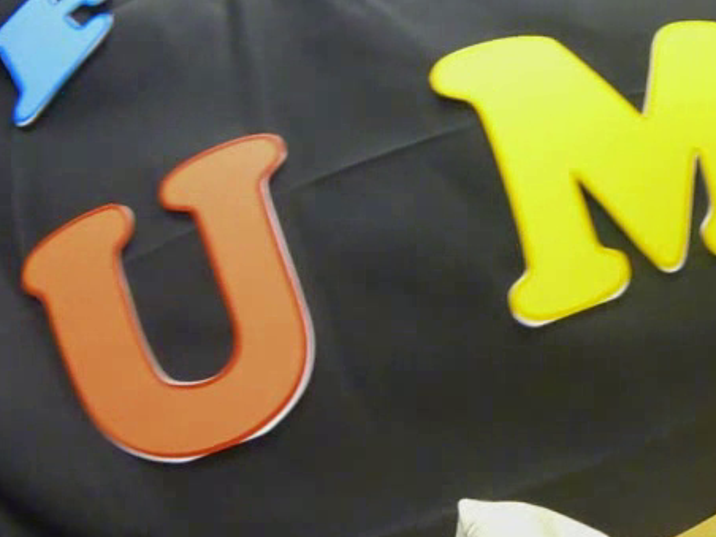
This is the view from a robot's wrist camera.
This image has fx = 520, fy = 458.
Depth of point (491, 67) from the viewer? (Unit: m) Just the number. 0.419
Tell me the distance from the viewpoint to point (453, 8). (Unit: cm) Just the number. 43.2
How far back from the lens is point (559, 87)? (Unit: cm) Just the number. 40.6
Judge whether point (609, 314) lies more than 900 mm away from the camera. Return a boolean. false
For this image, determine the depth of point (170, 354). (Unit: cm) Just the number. 46.3
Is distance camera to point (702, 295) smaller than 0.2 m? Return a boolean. false
